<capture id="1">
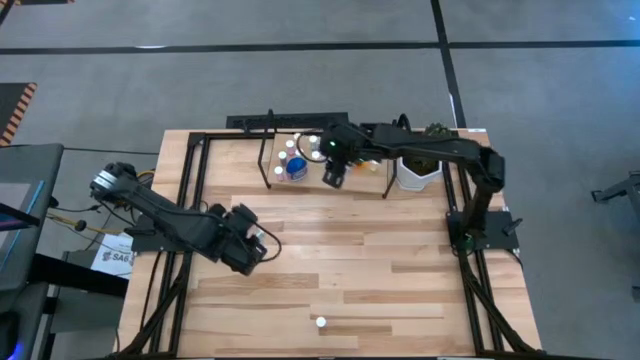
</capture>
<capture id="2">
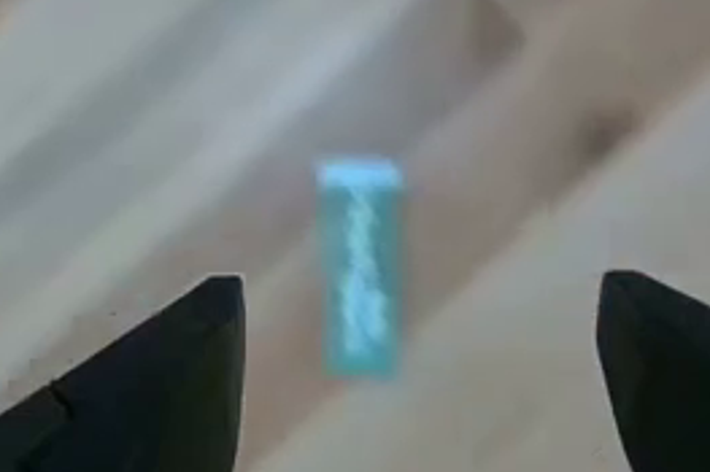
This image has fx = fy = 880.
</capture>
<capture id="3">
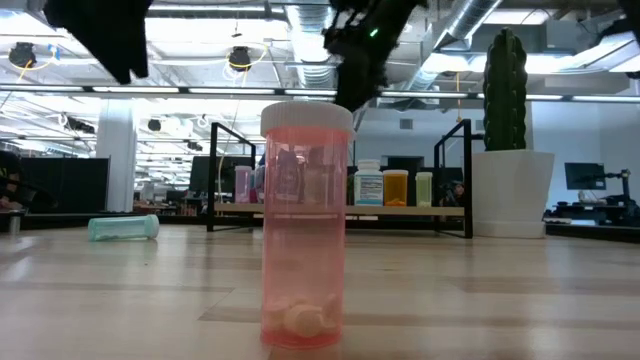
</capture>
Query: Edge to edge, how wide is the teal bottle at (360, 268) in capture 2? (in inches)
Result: I'd estimate 1 inch.
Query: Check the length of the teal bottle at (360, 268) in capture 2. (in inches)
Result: 3 inches.
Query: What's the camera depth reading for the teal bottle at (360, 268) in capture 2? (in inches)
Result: 11 inches or so.
